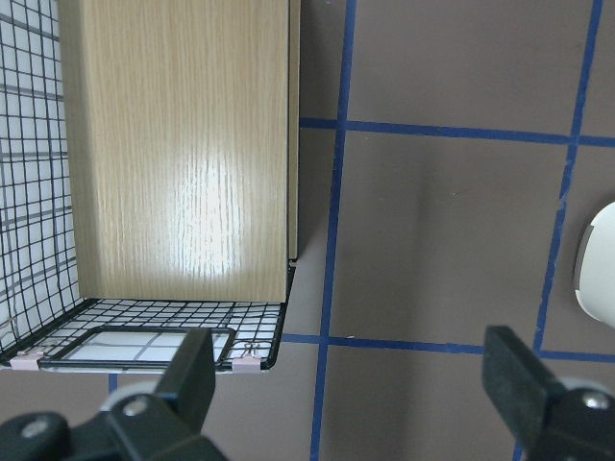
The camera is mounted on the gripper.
the depth at point (397, 353)?
Options: 842 mm | 498 mm
498 mm
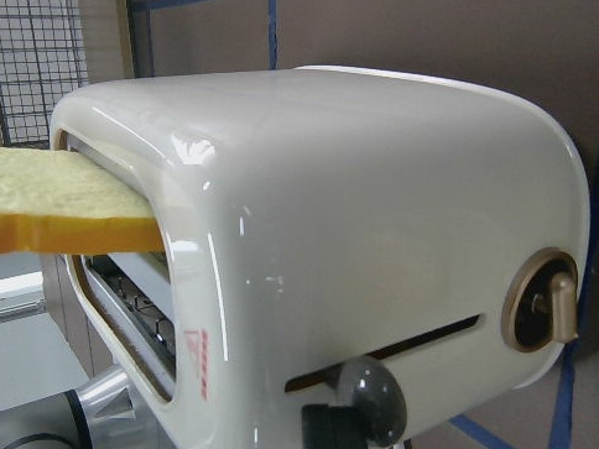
the depth at point (78, 50)?
Options: 738 mm | 512 mm | 246 mm | 355 mm
738 mm
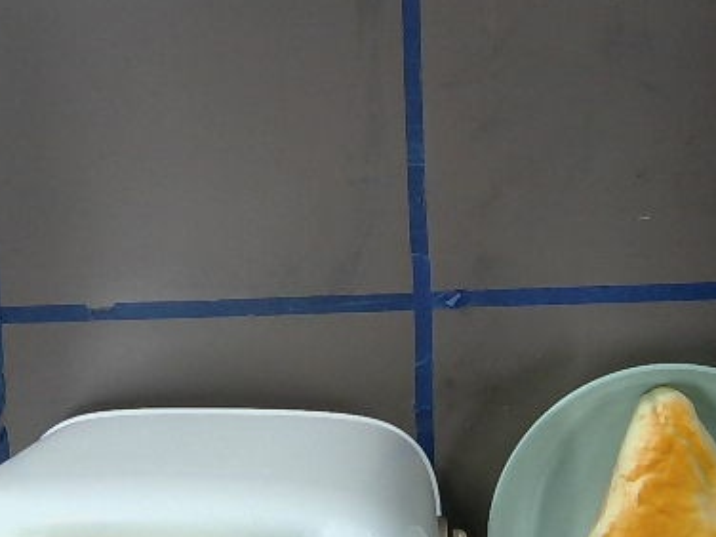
the depth at point (261, 311)?
Options: 242 mm | 115 mm | 1065 mm | 507 mm
507 mm
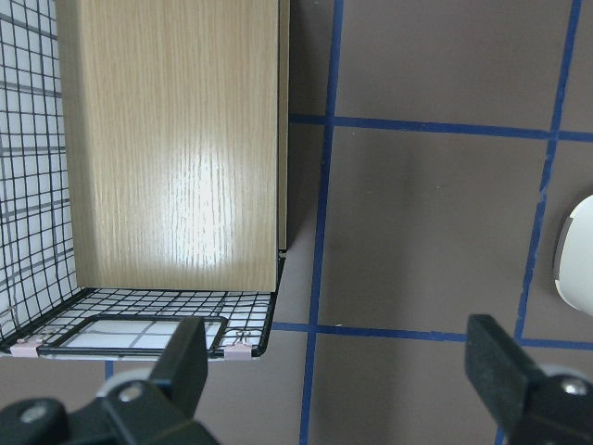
the depth at point (302, 108)?
Options: 328 mm | 464 mm
464 mm
